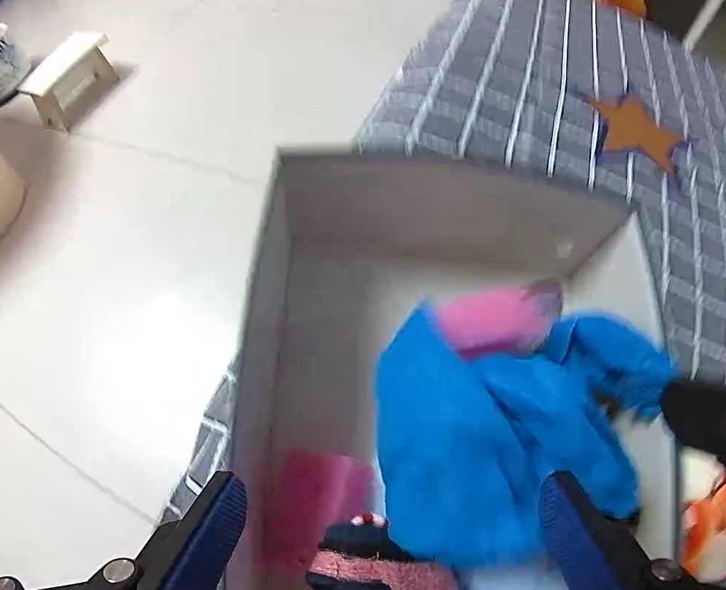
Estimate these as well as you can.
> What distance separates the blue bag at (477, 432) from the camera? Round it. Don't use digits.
Fifteen centimetres
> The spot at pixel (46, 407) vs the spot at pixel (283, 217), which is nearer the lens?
The spot at pixel (283, 217)
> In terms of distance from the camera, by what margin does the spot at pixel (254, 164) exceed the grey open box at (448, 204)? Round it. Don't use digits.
Seventy-nine centimetres
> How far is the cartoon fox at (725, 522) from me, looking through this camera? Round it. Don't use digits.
Seventeen centimetres
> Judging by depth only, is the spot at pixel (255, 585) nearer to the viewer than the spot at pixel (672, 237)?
Yes
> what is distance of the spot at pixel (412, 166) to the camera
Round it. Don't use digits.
Twenty-three centimetres
